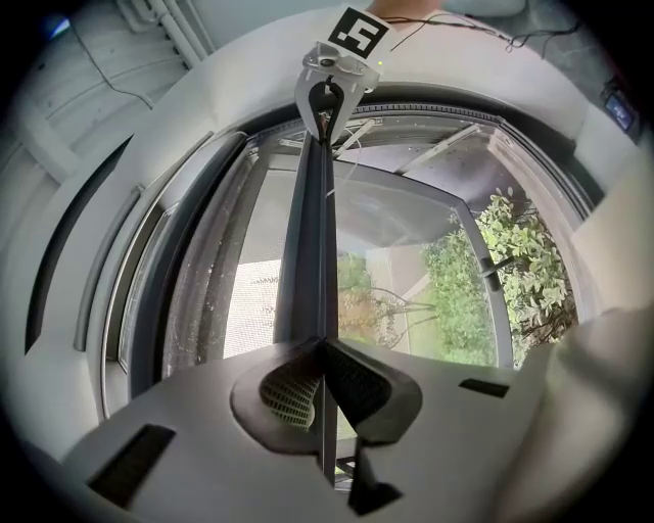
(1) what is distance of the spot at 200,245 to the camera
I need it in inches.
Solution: 7.9 in.
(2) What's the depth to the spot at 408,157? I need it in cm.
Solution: 40.8 cm.
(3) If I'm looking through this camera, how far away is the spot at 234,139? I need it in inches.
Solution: 11.9 in.
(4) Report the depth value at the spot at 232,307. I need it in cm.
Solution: 23.5 cm.
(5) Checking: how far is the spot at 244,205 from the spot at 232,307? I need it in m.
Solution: 0.215 m.
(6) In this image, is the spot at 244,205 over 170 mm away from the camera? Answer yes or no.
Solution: Yes.
